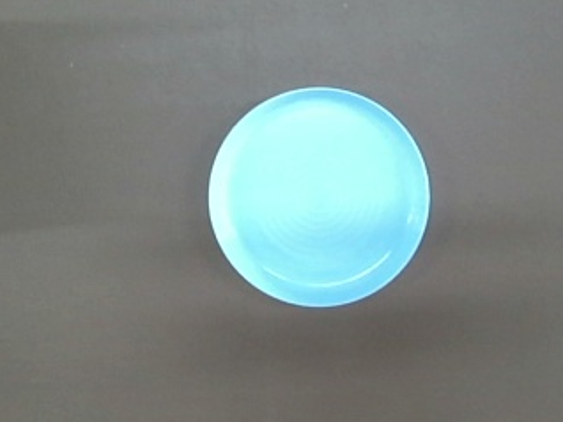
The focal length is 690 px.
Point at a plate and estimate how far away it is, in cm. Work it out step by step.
Pixel: (319, 194)
Edges: (209, 196), (429, 196)
Size in pixels = 429 − 209 = 220 px
Real size ≈ 18.4 cm
Depth = focal length × real size ÷ size in pixels = 690 × 18.4 ÷ 220 = 57.7 cm
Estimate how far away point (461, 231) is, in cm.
59.3
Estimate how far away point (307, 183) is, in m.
0.588
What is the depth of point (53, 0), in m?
0.575
